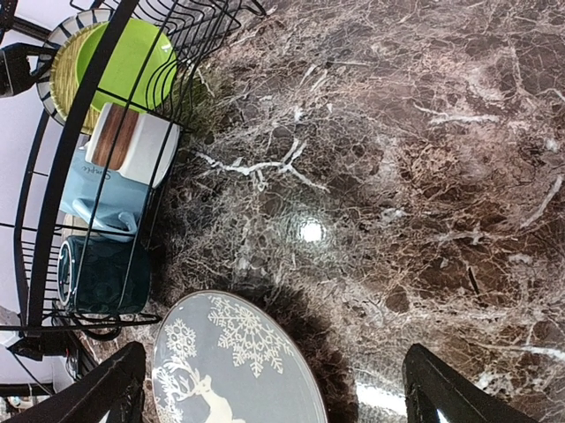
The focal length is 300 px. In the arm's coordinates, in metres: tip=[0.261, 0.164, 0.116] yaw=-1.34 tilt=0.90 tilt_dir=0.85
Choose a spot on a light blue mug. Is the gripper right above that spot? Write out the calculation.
Light blue mug: pixel (122, 197)
Spot straight below the gripper: (376, 324)
Offset right in the picture ≈ -0.249 m
Offset up in the picture ≈ 0.119 m
Picture right, in the arm's axes = (cos(yaw), sin(yaw)) = (cos(-1.34), sin(-1.34)) = (0.229, -0.973)
Picture up, in the arm's axes = (-sin(yaw), cos(yaw)) = (0.973, 0.229)
Move = offset right × picture right + offset up × picture up = -0.249 × (0.229, -0.973) + 0.119 × (0.973, 0.229) = (0.059, 0.270) m
New position = tip + move = (0.261, 0.164) + (0.059, 0.270) = (0.320, 0.434) m
Distance to move = √(0.059² + 0.270²) = 0.276 m
Lined up (within 0.02 m)? 0.276 ≥ 0.02, so no
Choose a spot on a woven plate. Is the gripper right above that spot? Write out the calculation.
Woven plate: pixel (64, 85)
Spot straight below the gripper: (376, 324)
Offset right in the picture ≈ -0.338 m
Offset up in the picture ≈ 0.282 m
Picture right, in the arm's axes = (cos(yaw), sin(yaw)) = (cos(-1.34), sin(-1.34)) = (0.229, -0.973)
Picture up, in the arm's axes = (-sin(yaw), cos(yaw)) = (0.973, 0.229)
Move = offset right × picture right + offset up × picture up = -0.338 × (0.229, -0.973) + 0.282 × (0.973, 0.229) = (0.197, 0.393) m
New position = tip + move = (0.261, 0.164) + (0.197, 0.393) = (0.458, 0.557) m
Distance to move = √(0.197² + 0.393²) = 0.440 m
Lined up (within 0.02 m)? 0.440 ≥ 0.02, so no
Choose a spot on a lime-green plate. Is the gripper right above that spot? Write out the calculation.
Lime-green plate: pixel (124, 66)
Spot straight below the gripper: (376, 324)
Offset right in the picture ≈ -0.286 m
Offset up in the picture ≈ 0.318 m
Picture right, in the arm's axes = (cos(yaw), sin(yaw)) = (cos(-1.34), sin(-1.34)) = (0.229, -0.973)
Picture up, in the arm's axes = (-sin(yaw), cos(yaw)) = (0.973, 0.229)
Move = offset right × picture right + offset up × picture up = -0.286 × (0.229, -0.973) + 0.318 × (0.973, 0.229) = (0.244, 0.351) m
New position = tip + move = (0.261, 0.164) + (0.244, 0.351) = (0.505, 0.515) m
Distance to move = √(0.244² + 0.351²) = 0.427 m
Lined up (within 0.02 m)? 0.427 ≥ 0.02, so no
